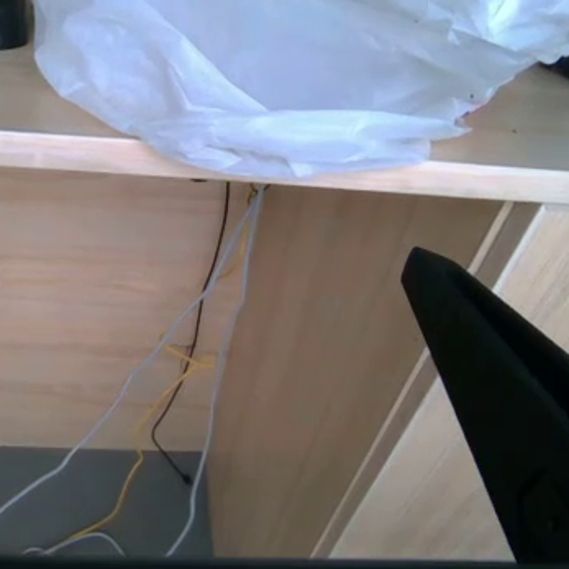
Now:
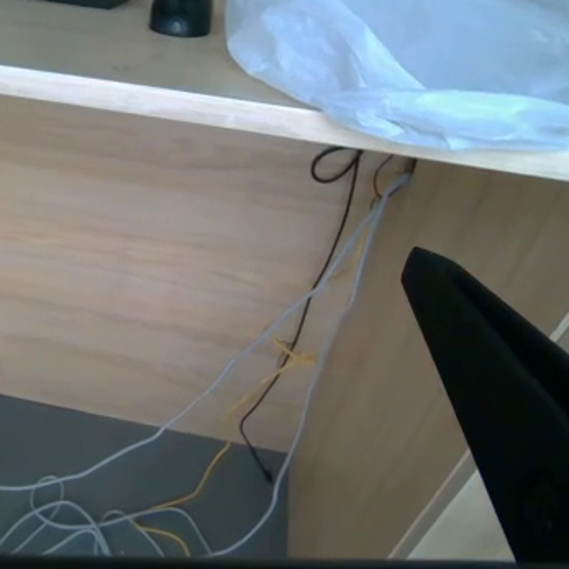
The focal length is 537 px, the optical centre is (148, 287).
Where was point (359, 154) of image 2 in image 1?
hidden
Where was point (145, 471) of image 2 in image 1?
[60, 498]
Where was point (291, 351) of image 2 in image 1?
[189, 355]
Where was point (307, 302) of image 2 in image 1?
[200, 304]
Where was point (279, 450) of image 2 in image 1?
[193, 449]
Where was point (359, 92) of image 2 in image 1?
[183, 118]
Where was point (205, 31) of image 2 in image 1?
[22, 41]
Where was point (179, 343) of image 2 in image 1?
[77, 361]
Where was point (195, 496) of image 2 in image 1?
[116, 514]
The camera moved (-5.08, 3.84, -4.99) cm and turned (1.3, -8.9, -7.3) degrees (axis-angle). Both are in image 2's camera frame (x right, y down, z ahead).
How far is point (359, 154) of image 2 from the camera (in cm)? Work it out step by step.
Match in image 1: hidden, so can't triangulate
Depth by eye ≈ 72.2 cm
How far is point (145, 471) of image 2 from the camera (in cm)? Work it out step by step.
Match in image 1: (60, 498)
Lens distortion: small
Corrected for the turn = (60, 498) rotated by (-1.3, 8.9, 7.3) degrees = (117, 501)
Disparity in y = 501 − 471 = 30 px
Pixels from centre = 501 − 287 = 214 px
Depth = (focal length × move down − pixels from centre × move ahead) / disparity = (537 × 3.84 − 214 × (-4.99)) / 30 = (2062.08 − (-1067.86)) / 30 = 3129.94 / 30 = 104.3 cm
